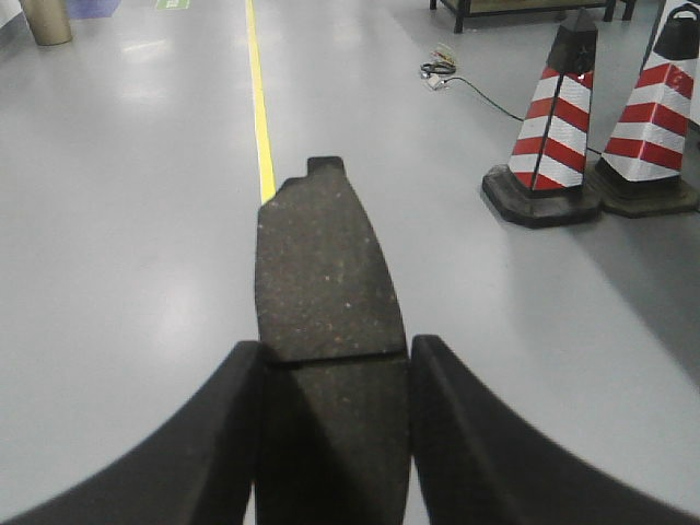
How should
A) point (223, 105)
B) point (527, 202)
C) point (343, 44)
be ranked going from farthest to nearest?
point (343, 44)
point (223, 105)
point (527, 202)

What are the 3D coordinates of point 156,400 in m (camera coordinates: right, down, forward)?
(-0.440, 0.396, 1.333)

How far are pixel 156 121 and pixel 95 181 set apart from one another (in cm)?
54.6

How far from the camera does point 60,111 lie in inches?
109.37

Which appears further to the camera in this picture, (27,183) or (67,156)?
(67,156)

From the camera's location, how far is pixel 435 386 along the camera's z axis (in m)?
0.096

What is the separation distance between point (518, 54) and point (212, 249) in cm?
231.8

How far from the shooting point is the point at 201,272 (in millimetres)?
1706

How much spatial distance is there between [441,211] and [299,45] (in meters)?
2.012

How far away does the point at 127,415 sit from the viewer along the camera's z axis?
1.308 meters

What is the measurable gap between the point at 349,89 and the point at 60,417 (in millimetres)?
2115

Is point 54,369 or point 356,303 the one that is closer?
point 356,303

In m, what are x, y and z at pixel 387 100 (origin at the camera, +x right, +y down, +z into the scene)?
(0.262, -0.712, 2.742)

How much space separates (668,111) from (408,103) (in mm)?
1207

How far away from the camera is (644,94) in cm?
180.0

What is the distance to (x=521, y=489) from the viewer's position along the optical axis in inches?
2.56

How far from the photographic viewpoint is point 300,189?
0.172 m

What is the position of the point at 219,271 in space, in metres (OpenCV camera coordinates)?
(-0.370, 0.101, 1.707)

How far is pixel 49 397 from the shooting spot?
4.453ft

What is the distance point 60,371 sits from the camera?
1.423 meters

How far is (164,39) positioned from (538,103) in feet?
9.070

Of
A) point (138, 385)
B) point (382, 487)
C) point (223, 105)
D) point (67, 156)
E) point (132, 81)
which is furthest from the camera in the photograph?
point (132, 81)

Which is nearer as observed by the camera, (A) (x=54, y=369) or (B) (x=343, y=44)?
(A) (x=54, y=369)
